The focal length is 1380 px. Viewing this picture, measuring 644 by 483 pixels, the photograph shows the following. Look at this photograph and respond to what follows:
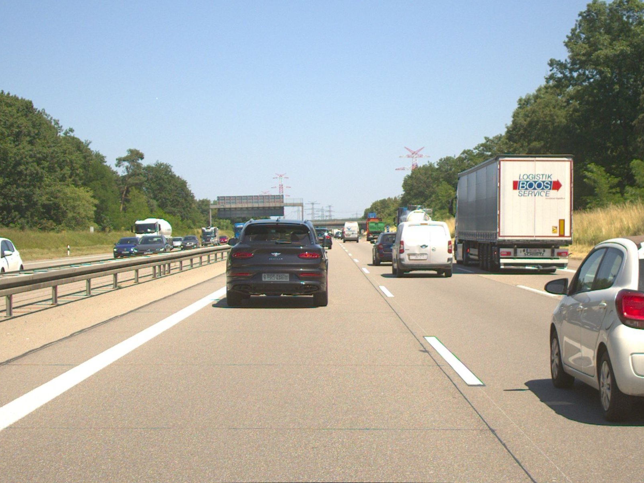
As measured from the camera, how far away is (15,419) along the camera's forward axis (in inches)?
435

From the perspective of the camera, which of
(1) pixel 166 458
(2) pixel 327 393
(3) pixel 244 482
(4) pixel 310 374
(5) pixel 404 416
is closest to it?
(3) pixel 244 482

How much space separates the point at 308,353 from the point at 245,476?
8.44 metres

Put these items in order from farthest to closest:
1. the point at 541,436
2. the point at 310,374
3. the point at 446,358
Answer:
the point at 446,358
the point at 310,374
the point at 541,436

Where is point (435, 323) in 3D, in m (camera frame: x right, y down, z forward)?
(1.87, 1.33, 22.73)

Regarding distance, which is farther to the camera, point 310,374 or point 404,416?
point 310,374

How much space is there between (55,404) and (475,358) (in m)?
6.01

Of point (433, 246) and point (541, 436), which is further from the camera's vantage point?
point (433, 246)

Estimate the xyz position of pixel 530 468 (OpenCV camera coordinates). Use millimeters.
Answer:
(1339, 1448, 8871)

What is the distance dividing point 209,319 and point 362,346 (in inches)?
225

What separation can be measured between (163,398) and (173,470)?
3911 mm

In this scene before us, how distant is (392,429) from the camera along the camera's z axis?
1060 centimetres

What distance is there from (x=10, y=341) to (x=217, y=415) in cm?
787

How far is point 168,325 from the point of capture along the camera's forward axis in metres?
21.8

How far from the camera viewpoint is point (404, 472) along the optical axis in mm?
8659

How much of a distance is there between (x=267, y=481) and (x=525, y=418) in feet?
11.6

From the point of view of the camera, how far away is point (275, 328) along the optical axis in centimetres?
2116

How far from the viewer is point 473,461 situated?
9.14 meters

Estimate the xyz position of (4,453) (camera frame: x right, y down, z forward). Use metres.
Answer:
(-2.16, 1.43, 9.39)

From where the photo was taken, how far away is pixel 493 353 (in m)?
17.1

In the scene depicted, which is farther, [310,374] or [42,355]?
[42,355]

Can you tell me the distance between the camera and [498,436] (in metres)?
10.3

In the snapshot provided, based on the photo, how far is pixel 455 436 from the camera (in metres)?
10.3
